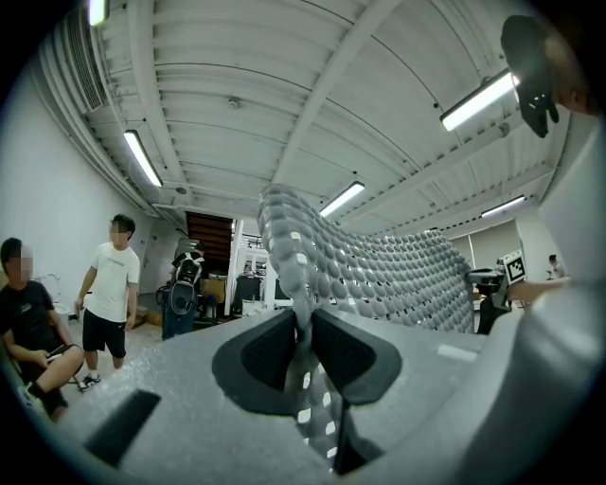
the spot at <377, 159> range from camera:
1.69 meters.
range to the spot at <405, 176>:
1.90 meters.
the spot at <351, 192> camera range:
1.99 meters.
